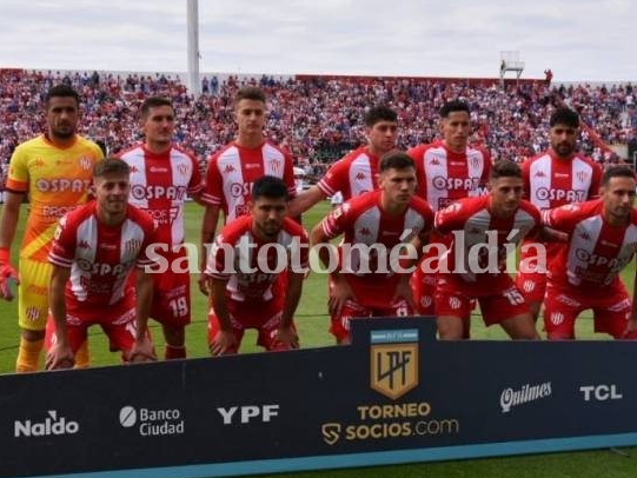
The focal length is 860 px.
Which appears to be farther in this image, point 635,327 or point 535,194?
point 535,194

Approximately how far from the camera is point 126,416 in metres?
4.95

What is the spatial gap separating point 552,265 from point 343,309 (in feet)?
6.53

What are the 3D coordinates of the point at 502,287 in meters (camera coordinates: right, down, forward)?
(1.52, 0.40, 7.06)

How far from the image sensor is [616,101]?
58958mm

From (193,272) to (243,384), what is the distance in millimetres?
10941

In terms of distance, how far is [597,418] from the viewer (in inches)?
221

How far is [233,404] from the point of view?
509 cm

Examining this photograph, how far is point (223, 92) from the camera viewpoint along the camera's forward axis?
54.9m

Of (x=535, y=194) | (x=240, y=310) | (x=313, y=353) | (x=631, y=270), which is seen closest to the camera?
(x=313, y=353)

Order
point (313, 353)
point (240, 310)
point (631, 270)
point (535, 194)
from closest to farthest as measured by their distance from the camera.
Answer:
1. point (313, 353)
2. point (240, 310)
3. point (535, 194)
4. point (631, 270)

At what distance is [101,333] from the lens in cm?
1007

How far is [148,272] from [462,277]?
8.66 feet

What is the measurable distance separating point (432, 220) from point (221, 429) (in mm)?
2378

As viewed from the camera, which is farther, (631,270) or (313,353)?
(631,270)

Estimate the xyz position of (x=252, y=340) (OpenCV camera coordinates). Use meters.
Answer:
(-0.74, 1.14, 9.66)

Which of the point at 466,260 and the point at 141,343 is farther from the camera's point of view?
the point at 466,260

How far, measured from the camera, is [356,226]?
643 cm

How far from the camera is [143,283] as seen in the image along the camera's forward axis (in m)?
5.70

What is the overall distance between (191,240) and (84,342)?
49.5 ft

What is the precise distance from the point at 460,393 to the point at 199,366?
5.42 ft

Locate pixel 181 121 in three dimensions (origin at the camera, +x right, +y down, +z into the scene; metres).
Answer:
(-7.76, -6.66, 49.32)

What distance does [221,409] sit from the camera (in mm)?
5086
